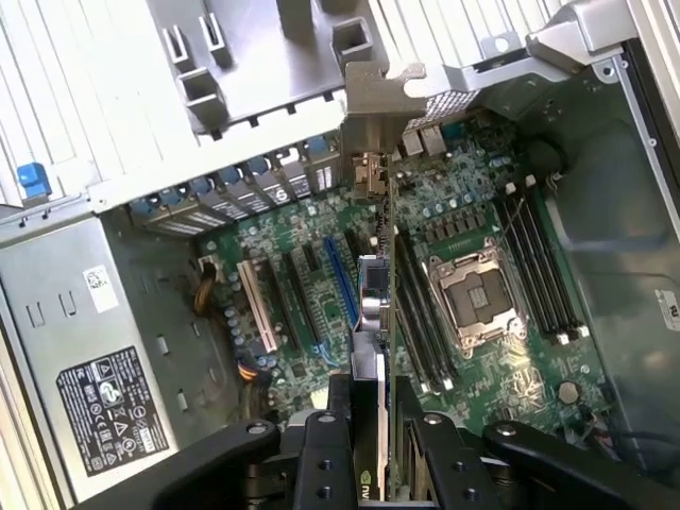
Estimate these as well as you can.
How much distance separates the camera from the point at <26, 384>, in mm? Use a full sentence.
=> The camera sees the point at <26, 384> at a depth of 242 mm.
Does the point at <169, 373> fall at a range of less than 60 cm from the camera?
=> Yep.
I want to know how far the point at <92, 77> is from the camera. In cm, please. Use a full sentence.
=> The point at <92, 77> appears at a camera distance of 41.4 cm.
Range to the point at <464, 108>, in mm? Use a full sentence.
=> In camera coordinates, the point at <464, 108> has a depth of 358 mm.
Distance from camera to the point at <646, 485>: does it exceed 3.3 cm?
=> Yep.
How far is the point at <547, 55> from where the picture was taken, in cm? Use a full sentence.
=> The distance from the camera to the point at <547, 55> is 25.9 cm.
